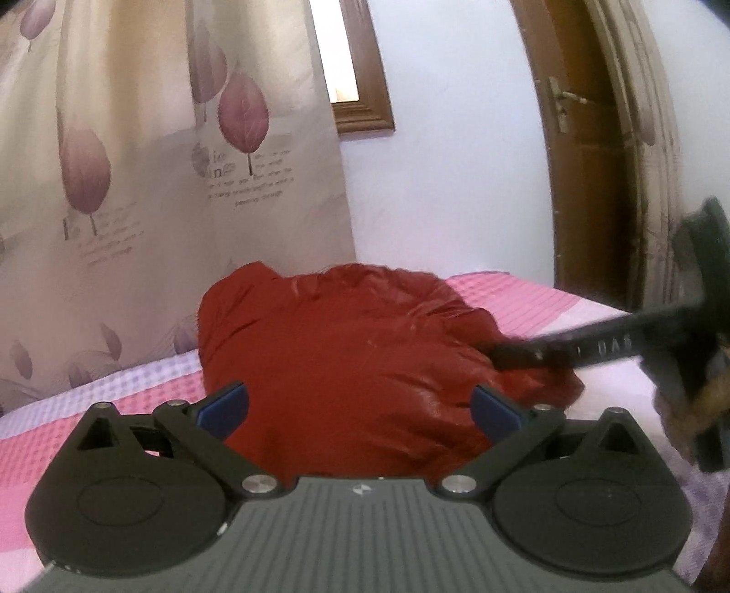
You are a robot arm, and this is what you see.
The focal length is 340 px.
> How far away does the bed at <525, 297> sit from the point where this was shot, in millimetres? Answer in JSON.
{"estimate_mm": 617}
> Quick one: depth of point <638, 215>, in millimetres? Answer in JSON.
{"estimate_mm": 910}
> Quick one: depth of point <137, 297>, in millimetres? Answer in JSON.
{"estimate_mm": 447}
> What depth does the camera see point <354, 163> at, in millimetres? Answer in JSON.
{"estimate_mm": 591}
> Quick check: how far is the bed at <525, 297> from point <638, 215>, in millimetres? Answer in JSON.
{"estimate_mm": 808}
> distance from point <354, 163> to point <447, 162>, in millimetres? Answer in JSON.
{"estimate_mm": 216}
